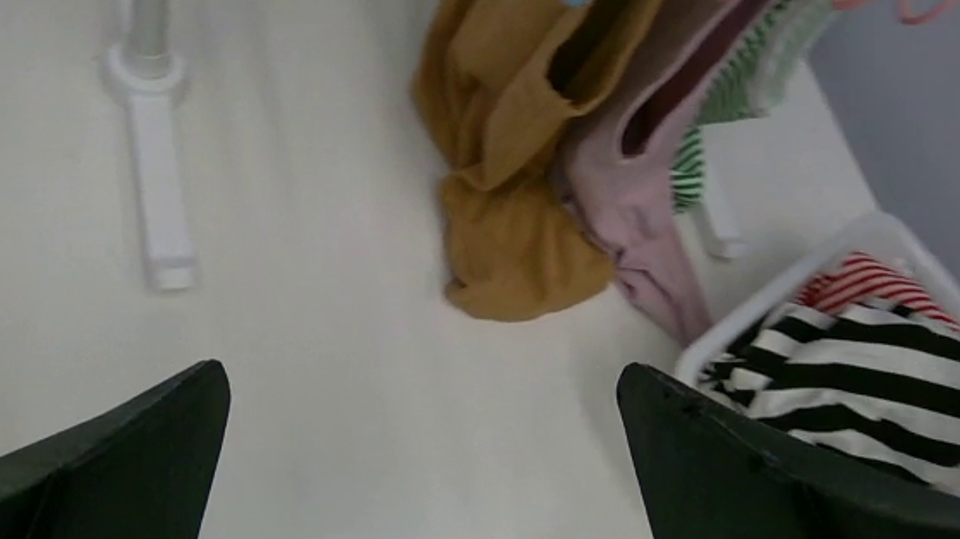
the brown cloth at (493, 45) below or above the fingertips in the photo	above
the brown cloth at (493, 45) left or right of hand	right
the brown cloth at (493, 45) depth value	501 millimeters
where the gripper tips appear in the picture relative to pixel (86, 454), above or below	above
